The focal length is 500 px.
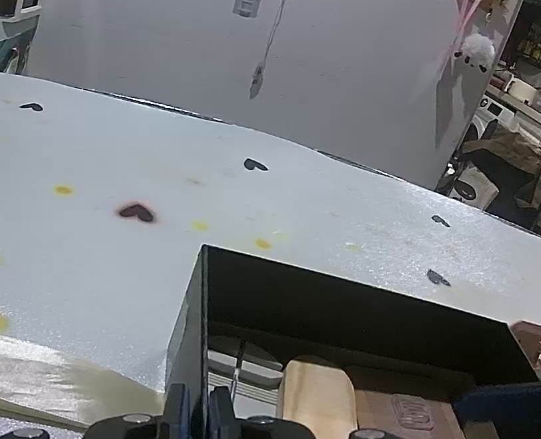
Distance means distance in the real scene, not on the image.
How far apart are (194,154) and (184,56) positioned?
70.9 centimetres

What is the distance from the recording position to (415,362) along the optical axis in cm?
28.5

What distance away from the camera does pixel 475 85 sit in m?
1.226

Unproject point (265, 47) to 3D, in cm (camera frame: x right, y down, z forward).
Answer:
(-0.2, -41.2, 114.6)

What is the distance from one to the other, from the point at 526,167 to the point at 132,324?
1279 mm

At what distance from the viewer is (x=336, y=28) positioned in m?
1.136

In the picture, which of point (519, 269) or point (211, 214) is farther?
point (519, 269)

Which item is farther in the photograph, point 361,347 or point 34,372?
point 361,347

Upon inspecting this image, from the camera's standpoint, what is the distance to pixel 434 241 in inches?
21.54

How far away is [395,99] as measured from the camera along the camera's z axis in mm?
1231

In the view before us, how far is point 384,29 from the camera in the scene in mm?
1145

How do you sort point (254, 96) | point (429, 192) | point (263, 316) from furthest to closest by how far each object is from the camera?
point (254, 96) > point (429, 192) > point (263, 316)

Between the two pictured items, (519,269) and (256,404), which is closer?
(256,404)

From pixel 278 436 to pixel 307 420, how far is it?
131 millimetres

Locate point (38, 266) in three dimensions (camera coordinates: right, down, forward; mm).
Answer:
(-138, 26, 274)

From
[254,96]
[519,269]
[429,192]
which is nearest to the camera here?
[519,269]

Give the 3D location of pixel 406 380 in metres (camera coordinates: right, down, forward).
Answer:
(0.083, 0.093, 0.280)

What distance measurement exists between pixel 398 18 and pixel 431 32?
0.306ft

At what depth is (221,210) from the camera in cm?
42.1

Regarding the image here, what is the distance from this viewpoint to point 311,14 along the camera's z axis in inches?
43.94

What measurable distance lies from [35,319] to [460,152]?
4.196 feet

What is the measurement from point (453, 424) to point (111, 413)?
193mm

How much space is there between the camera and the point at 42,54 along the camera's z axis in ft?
3.508
